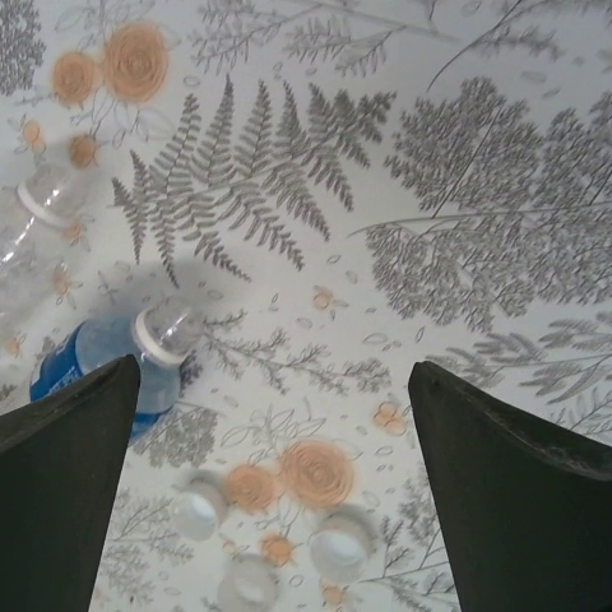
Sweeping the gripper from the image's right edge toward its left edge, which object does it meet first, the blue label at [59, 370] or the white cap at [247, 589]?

The white cap

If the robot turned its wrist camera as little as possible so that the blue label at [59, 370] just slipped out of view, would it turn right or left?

Right

